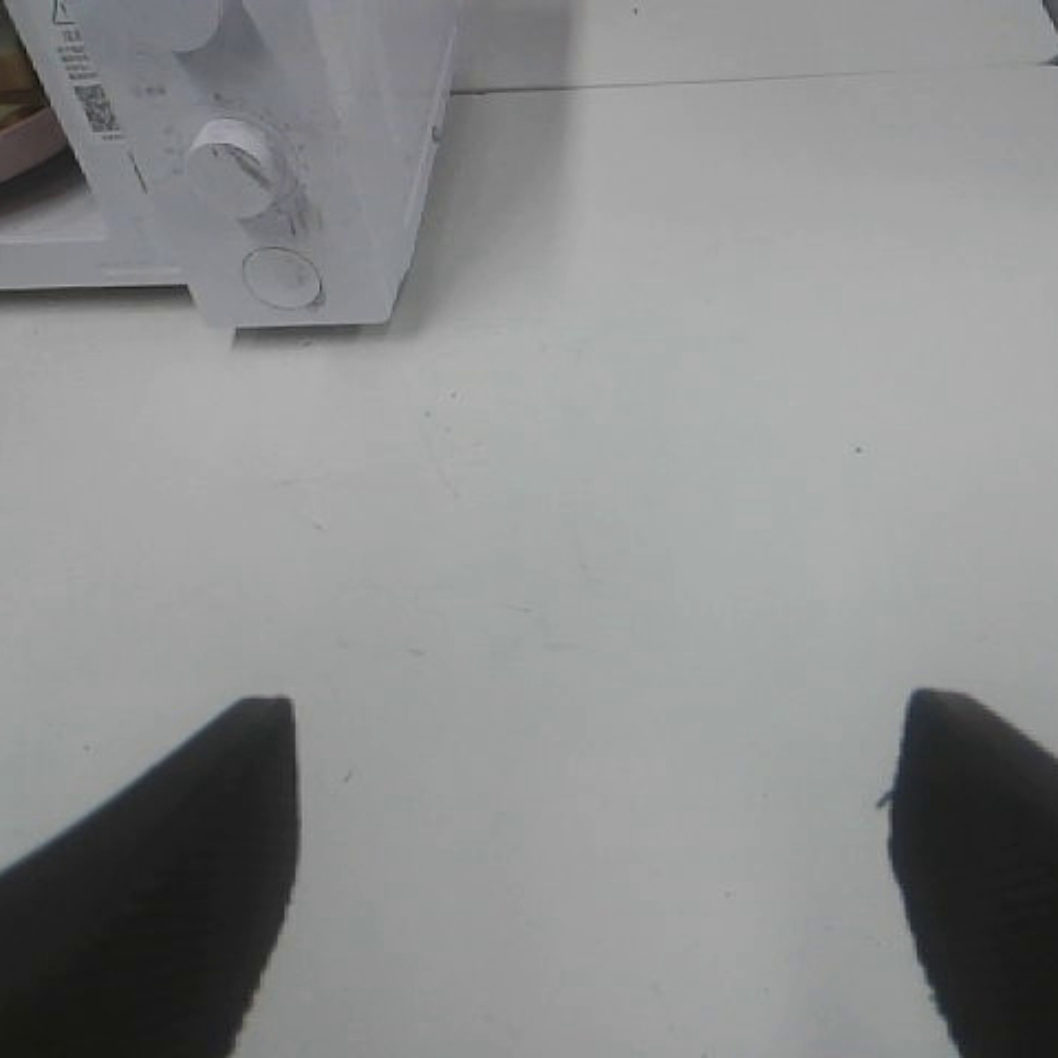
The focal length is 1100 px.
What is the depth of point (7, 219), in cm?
55.9
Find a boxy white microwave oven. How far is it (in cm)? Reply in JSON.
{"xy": [245, 166], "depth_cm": 45.2}
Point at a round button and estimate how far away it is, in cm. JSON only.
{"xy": [278, 276], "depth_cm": 51.5}
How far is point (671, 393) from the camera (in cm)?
51.3
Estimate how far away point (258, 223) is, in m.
0.493
